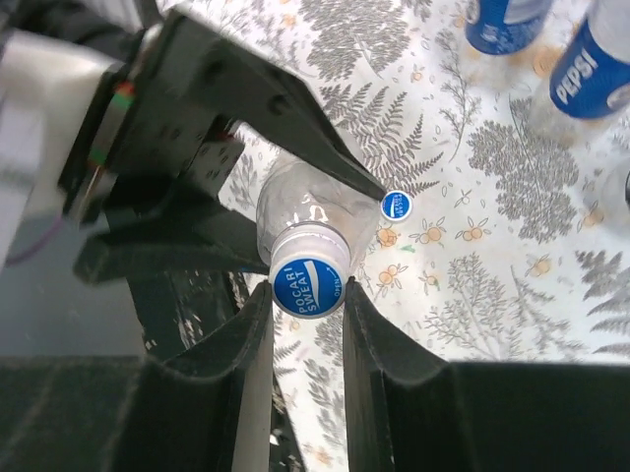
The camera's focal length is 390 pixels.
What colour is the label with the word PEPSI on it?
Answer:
Blue with white lettering
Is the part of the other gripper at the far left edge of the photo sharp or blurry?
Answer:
Blurry
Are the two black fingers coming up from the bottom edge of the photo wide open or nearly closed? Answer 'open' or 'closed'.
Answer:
Closed
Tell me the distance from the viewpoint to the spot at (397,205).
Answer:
about 356 mm
